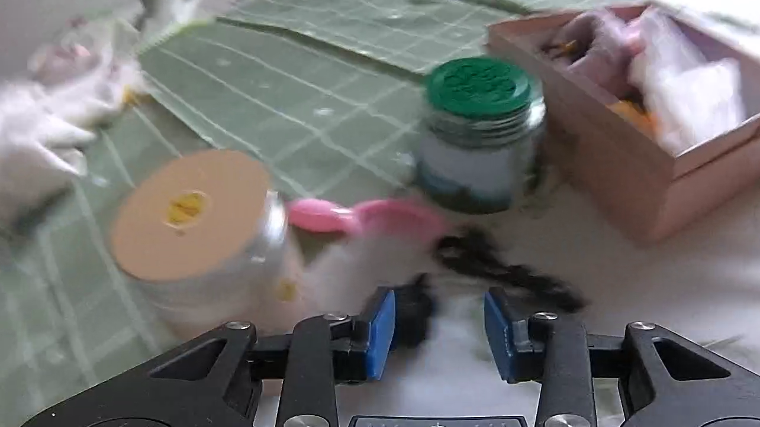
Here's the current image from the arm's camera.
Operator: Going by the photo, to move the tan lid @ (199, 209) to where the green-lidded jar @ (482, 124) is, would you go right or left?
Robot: Right.
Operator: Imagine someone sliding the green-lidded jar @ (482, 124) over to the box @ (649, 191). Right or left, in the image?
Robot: Right.
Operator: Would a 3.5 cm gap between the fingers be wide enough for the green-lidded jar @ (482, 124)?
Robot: No.
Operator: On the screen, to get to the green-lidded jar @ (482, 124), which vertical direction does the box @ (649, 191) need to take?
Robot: Up.
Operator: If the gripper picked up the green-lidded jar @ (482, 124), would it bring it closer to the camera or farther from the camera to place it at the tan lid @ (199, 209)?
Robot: Closer.
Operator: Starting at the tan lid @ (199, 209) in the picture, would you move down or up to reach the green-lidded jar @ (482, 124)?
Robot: Up.
